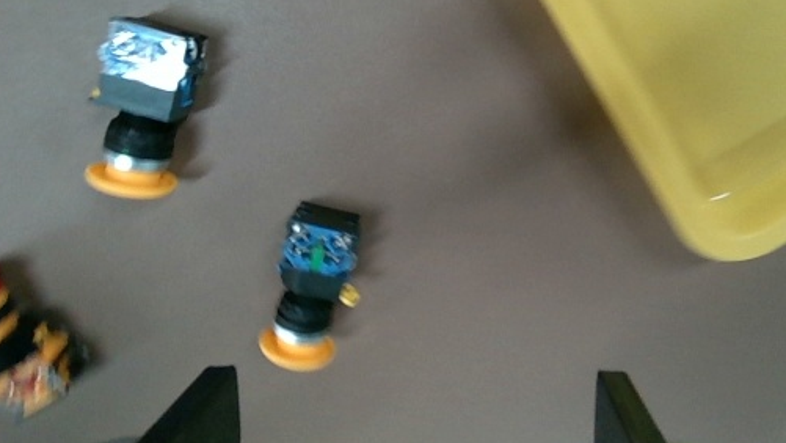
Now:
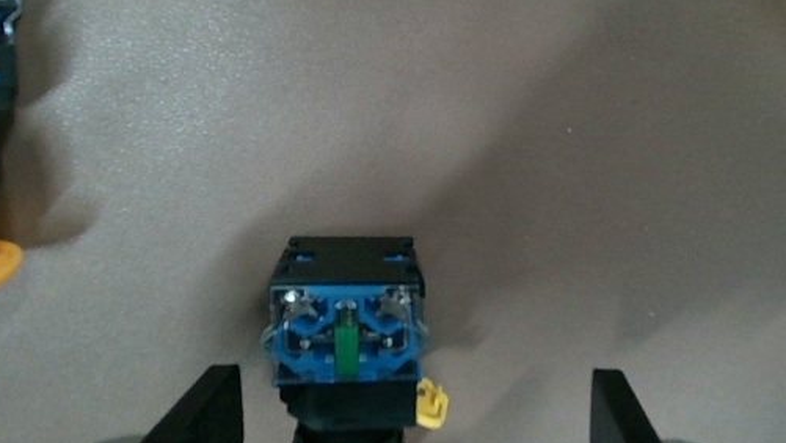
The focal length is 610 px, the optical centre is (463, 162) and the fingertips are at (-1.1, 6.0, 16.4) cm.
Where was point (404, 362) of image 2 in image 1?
[342, 271]
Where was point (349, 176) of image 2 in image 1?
[336, 178]
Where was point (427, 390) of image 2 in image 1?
[350, 290]
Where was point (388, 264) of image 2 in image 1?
[345, 224]
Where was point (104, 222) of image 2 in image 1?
[214, 172]
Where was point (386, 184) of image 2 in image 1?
[353, 186]
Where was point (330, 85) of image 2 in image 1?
[337, 134]
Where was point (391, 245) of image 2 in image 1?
[348, 216]
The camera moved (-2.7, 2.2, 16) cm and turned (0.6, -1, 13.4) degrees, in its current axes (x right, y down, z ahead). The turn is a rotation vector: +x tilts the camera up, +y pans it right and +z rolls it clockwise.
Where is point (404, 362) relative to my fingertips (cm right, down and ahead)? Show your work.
Match in image 1: (342, 271)
Lens distortion: small
With the camera's turn undone = (342, 271) rotated by (-0.6, 1, -13.4) degrees = (382, 301)
Shift in y = 301 - 362 = -61 px
Pixels from centre = 301 - 162 = 139 px
Depth = (focal length * move down - pixels from centre * move ahead) / shift = (610 * 2.2 - 139 * 16) / (-61) = (1342 - 2224) / (-61) = -882 / (-61) = 14.5 cm
Right of the camera = (x - centre x) * depth / focal length = (404 - 463) * 14.5 / 610 = -1.4 cm
Down from the camera = (y - centre y) * depth / focal length = (362 - 162) * 14.5 / 610 = 4.8 cm
Offset = (right, down, depth) - fingertips = (-1.4, 4.8, 14.5) - (-1.1, 6.0, 16.4) = (-0.3, -1.2, -1.9) cm
Between the fingers? maybe
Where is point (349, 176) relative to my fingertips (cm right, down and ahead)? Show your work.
Match in image 1: (336, 178)
Lens distortion: small
With the camera's turn undone = (336, 178) rotated by (-0.6, 1, -13.4) degrees = (355, 212)
Shift in y = 212 - 176 = 36 px
Pixels from centre = 212 - 162 = 50 px
Depth = (focal length * move down - pixels from centre * move ahead) / shift = (610 * 2.2 - 50 * 16) / 36 = (1342 - 800) / 36 = 542 / 36 = 15.1 cm
Right of the camera = (x - centre x) * depth / focal length = (349 - 463) * 15.1 / 610 = -2.8 cm
Down from the camera = (y - centre y) * depth / focal length = (176 - 162) * 15.1 / 610 = 0.3 cm
Offset = (right, down, depth) - fingertips = (-2.8, 0.3, 15.1) - (-1.1, 6.0, 16.4) = (-1.7, -5.7, -1.3) cm
Between the fingers? no
